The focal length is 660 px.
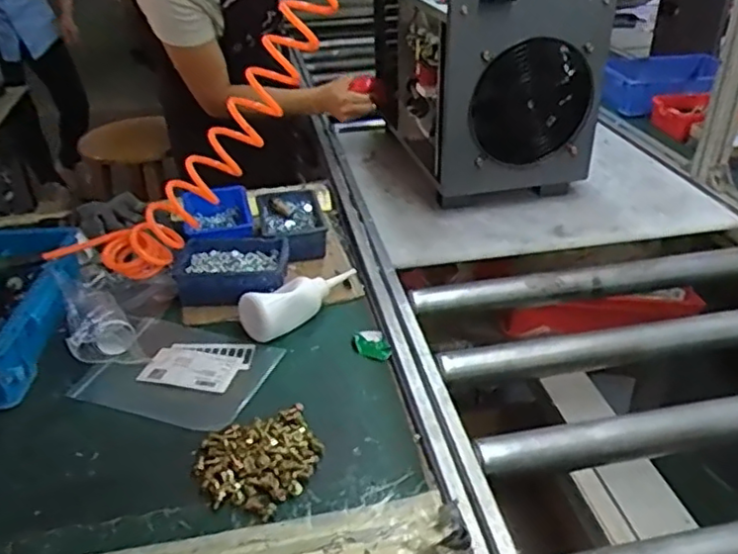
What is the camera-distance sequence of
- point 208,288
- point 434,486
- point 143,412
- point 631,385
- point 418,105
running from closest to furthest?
point 434,486 → point 143,412 → point 208,288 → point 418,105 → point 631,385

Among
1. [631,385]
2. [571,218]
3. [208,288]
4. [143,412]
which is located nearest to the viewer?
[143,412]

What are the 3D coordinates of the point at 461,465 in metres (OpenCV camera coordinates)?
(0.092, 0.187, 0.656)

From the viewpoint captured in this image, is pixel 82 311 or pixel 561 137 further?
pixel 561 137

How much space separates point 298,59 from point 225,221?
134.3cm

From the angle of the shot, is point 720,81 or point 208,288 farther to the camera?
point 720,81

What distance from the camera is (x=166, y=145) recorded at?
1.715 meters

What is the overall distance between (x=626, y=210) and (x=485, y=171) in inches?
10.44

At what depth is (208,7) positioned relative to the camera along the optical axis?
4.307 ft

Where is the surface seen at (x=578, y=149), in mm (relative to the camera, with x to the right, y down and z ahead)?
(356, -216, 1122)

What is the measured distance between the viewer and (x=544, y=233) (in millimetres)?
1084

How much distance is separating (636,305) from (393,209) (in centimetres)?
48.6

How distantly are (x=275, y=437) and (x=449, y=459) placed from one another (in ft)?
0.579

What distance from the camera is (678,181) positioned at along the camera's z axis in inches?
50.46

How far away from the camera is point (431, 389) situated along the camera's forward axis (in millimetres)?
752

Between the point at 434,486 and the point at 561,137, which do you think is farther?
the point at 561,137

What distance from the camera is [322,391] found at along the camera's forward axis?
2.419ft

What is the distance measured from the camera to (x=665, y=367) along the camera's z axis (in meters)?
1.477

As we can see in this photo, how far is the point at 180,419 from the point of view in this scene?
2.326 ft

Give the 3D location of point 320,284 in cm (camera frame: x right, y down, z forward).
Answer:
(-6.4, 1.0, 86.7)

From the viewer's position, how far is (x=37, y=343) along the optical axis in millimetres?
772

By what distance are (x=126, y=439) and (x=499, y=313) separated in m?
0.695

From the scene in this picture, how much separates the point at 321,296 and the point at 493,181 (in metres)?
0.418
